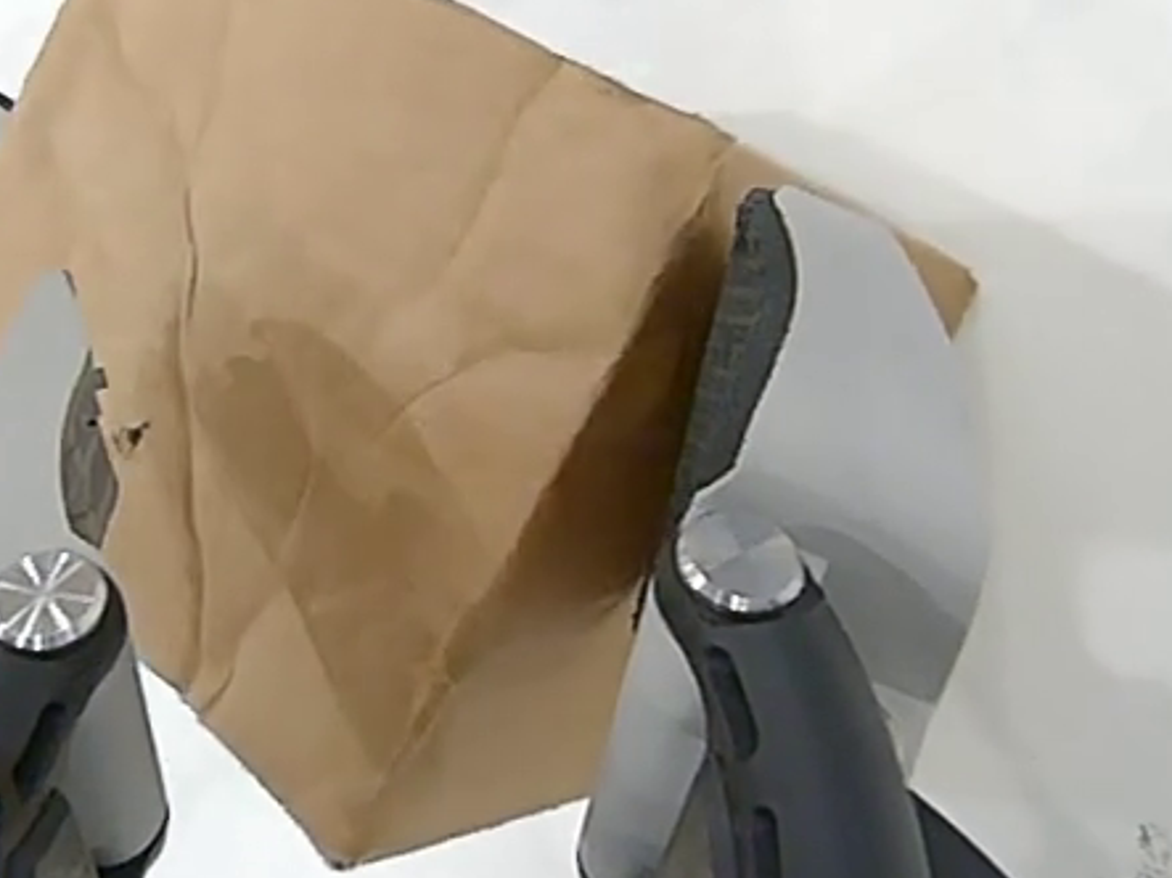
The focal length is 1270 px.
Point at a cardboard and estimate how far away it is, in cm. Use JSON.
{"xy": [400, 279], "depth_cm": 12.8}
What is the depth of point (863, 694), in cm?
8.1
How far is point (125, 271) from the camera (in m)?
0.145
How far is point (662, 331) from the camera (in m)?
0.118
